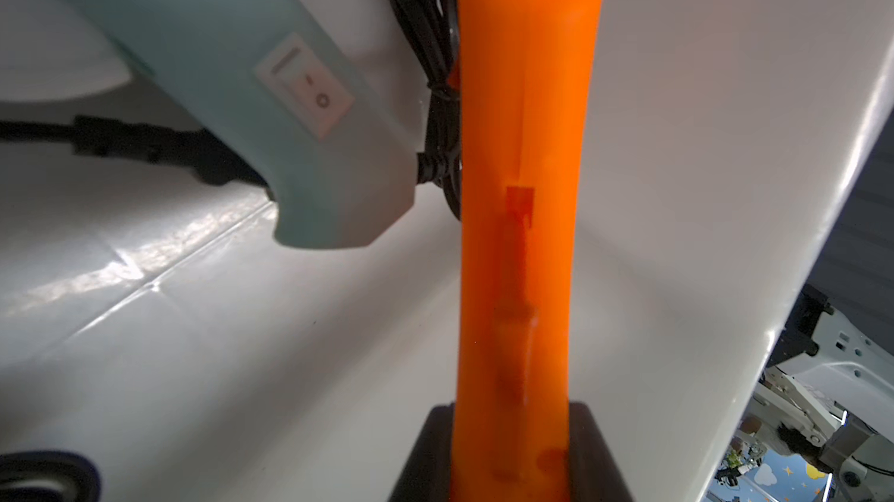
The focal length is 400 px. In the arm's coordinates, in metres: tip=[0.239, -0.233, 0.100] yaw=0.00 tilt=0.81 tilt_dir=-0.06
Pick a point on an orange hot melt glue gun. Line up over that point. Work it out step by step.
Orange hot melt glue gun: pixel (509, 482)
Where the gripper would land: (338, 266)
Gap right in the picture ~ -0.016 m (measured parallel to the ground, though from here the point appears right of the landing spot)
Gap up in the picture ~ 0.021 m (measured parallel to the ground, though from here the point appears below the landing spot)
Picture right, in the arm's axes = (cos(yaw), sin(yaw)) = (cos(0.00), sin(0.00)) = (1.000, 0.000)
Picture up, in the arm's axes = (-sin(yaw), cos(yaw)) = (0.000, 1.000)
Move = gap right * picture right + gap up * picture up = -0.016 * (1.000, 0.000) + 0.021 * (0.000, 1.000) = (-0.016, 0.021) m
New position = tip + move = (0.239, -0.233) + (-0.016, 0.021) = (0.223, -0.212) m
Distance to move = sqrt((-0.016)**2 + 0.021**2) = 0.026 m
Lined up before moving (within 0.02 m)? 0.026 >= 0.02, so no
